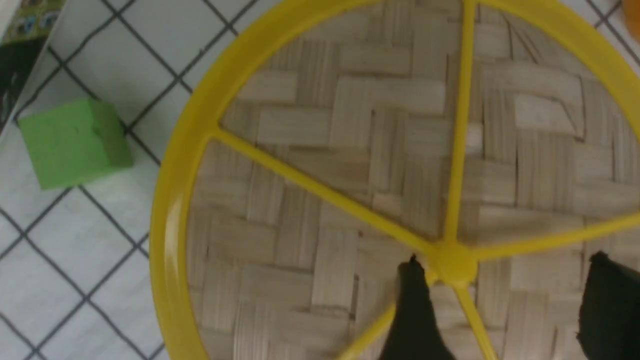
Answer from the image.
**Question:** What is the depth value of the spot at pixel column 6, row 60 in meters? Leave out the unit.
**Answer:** 0.249

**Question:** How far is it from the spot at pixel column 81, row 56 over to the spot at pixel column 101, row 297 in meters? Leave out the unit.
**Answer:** 0.137

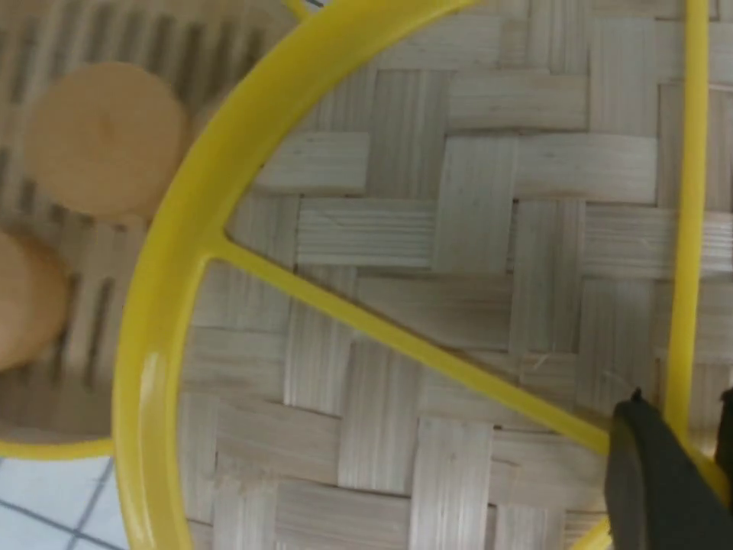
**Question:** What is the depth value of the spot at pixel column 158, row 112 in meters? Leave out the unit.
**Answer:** 0.289

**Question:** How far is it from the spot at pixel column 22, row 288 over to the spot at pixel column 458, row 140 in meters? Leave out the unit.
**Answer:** 0.199

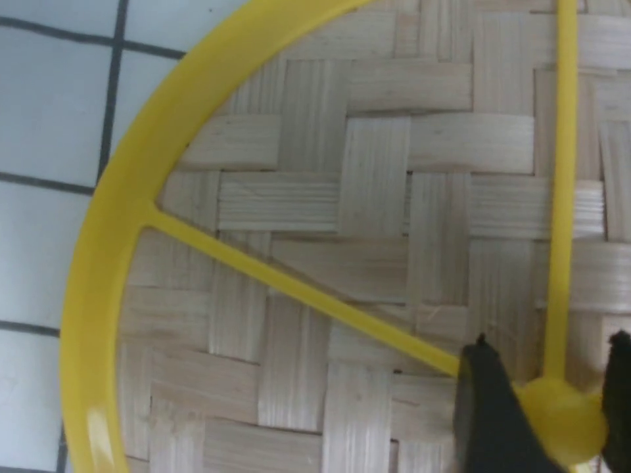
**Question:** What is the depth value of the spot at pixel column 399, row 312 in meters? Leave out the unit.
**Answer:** 0.146

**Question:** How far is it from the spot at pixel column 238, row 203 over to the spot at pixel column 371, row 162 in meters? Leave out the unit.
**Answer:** 0.035

